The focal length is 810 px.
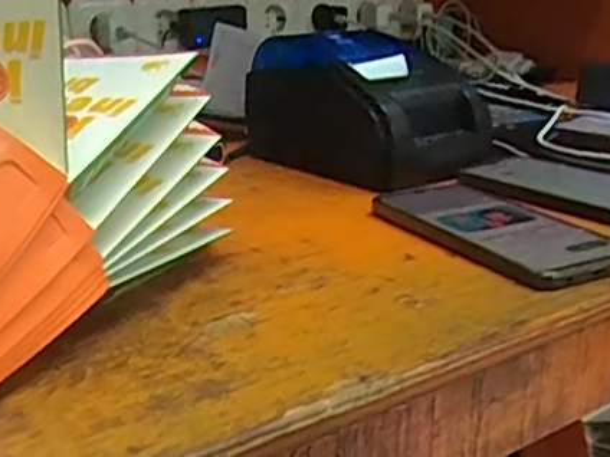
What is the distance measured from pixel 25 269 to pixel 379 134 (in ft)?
1.109

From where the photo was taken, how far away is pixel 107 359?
354 mm

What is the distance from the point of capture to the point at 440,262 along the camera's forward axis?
0.466 metres

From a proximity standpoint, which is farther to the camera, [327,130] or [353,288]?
[327,130]

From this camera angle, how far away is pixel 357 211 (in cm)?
56.1

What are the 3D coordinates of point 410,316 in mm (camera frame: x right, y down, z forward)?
(51, 43, 392)

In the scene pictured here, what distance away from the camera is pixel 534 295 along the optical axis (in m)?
0.413

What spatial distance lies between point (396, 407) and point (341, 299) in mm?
86

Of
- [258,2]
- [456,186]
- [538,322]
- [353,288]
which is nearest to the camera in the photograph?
[538,322]

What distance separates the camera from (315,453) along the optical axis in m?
0.315

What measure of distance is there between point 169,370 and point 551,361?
0.611 ft

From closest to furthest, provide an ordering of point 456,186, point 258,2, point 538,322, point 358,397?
point 358,397
point 538,322
point 456,186
point 258,2

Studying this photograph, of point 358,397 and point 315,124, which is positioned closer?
point 358,397

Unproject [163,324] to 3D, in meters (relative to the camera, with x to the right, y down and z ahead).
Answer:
(-0.068, 0.046, 0.388)

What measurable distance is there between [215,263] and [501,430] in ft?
0.597

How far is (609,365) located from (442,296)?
0.099 m

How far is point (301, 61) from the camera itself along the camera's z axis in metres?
0.656

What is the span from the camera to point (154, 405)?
0.315 m

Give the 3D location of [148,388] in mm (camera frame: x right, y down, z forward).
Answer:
(-63, 65, 329)

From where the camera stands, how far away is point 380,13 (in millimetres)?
1199

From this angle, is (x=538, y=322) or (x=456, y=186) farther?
(x=456, y=186)

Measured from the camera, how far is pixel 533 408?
39.6 cm

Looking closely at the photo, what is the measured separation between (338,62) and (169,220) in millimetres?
266
